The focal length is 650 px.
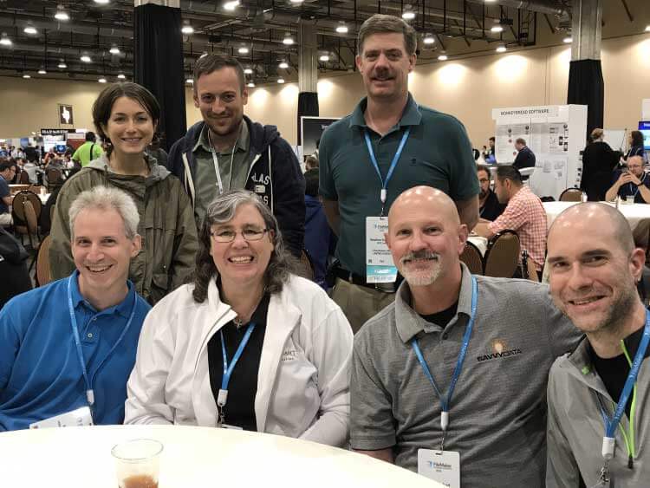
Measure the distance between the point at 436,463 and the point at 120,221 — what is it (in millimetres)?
1255

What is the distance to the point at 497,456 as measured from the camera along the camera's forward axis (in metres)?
1.78

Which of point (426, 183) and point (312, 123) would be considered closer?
point (426, 183)

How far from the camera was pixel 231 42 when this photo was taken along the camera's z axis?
1925 cm

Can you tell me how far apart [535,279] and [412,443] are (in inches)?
160

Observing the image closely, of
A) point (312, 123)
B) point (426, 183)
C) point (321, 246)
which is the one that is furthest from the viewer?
point (312, 123)

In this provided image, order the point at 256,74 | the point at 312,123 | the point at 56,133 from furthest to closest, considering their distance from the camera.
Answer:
1. the point at 256,74
2. the point at 56,133
3. the point at 312,123

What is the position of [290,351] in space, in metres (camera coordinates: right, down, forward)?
(-0.10, 0.33, 1.98)

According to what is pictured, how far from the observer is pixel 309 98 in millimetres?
19047

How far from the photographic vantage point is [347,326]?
6.79ft

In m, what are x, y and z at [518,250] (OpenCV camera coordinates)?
(1.50, 0.05, 4.99)

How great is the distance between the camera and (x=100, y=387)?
207 centimetres

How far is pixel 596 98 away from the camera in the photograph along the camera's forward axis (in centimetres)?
1377

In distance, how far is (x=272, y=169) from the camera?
280 cm

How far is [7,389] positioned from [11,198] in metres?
8.03

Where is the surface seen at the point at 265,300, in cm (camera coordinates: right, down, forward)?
(-19, 18, 205)

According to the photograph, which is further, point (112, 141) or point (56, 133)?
point (56, 133)

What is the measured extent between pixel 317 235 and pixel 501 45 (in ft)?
50.0

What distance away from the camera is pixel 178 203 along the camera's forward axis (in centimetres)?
259

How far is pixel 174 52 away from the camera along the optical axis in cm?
830

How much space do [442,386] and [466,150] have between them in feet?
3.62

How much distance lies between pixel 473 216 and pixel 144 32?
6.71 meters

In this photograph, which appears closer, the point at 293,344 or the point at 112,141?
the point at 293,344
